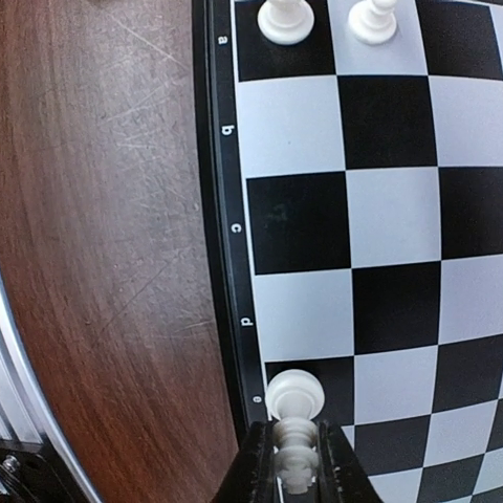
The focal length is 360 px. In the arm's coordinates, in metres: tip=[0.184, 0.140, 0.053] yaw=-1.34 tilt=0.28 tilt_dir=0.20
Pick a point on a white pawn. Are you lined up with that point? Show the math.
White pawn: pixel (373, 25)
Going straight down, the gripper lands at: (295, 439)
Offset right in the picture ≈ 0.027 m
Offset up in the picture ≈ 0.122 m
Picture right, in the arm's axes = (cos(yaw), sin(yaw)) = (cos(-1.34), sin(-1.34)) = (0.229, -0.973)
Picture up, in the arm's axes = (-sin(yaw), cos(yaw)) = (0.973, 0.229)
Move = offset right × picture right + offset up × picture up = 0.027 × (0.229, -0.973) + 0.122 × (0.973, 0.229) = (0.125, 0.002) m
Target = tip + move = (0.184, 0.140) + (0.125, 0.002) = (0.309, 0.142) m
Distance to move = √(0.125² + 0.002²) = 0.125 m
Lined up (within 0.02 m)? 0.125 ≥ 0.02, so no
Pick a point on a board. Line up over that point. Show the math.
Board: pixel (411, 193)
Going straight down, the gripper lands at: (295, 439)
Offset right in the picture ≈ 0.039 m
Offset up in the picture ≈ 0.069 m
Picture right, in the arm's axes = (cos(yaw), sin(yaw)) = (cos(-1.34), sin(-1.34)) = (0.229, -0.973)
Picture up, in the arm's axes = (-sin(yaw), cos(yaw)) = (0.973, 0.229)
Move = offset right × picture right + offset up × picture up = 0.039 × (0.229, -0.973) + 0.069 × (0.973, 0.229) = (0.076, -0.022) m
Target = tip + move = (0.184, 0.140) + (0.076, -0.022) = (0.260, 0.118) m
Distance to move = √(0.076² + (-0.022)²) = 0.079 m
Lined up before the move (within 0.02 m)? 0.079 ≥ 0.02, so no
